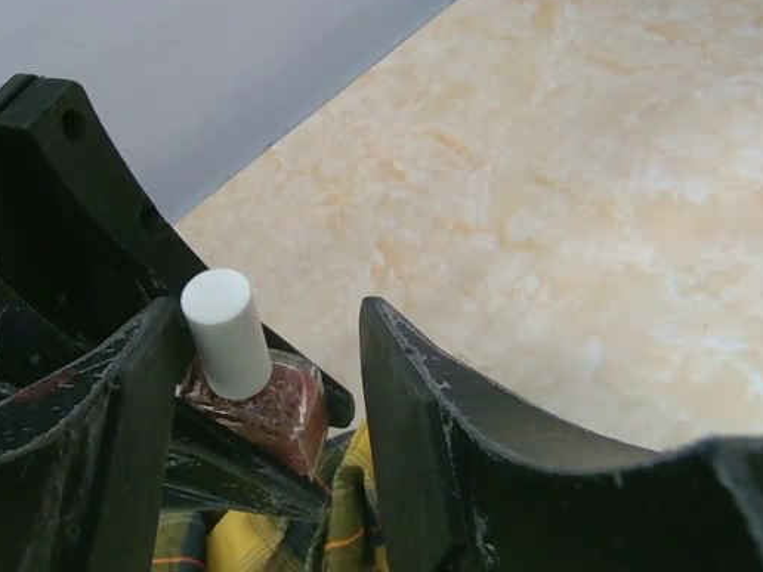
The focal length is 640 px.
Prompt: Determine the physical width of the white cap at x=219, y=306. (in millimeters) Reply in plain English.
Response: The white cap at x=219, y=306 measures 14 mm across.

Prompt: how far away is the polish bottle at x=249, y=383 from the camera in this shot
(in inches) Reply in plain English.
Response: The camera sees the polish bottle at x=249, y=383 at a depth of 5.9 in.

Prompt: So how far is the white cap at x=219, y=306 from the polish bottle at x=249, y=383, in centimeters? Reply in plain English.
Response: Going straight from the white cap at x=219, y=306 to the polish bottle at x=249, y=383 covers 2.6 cm.

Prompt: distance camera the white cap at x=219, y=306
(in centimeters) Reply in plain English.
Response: The white cap at x=219, y=306 has a depth from the camera of 13.5 cm.

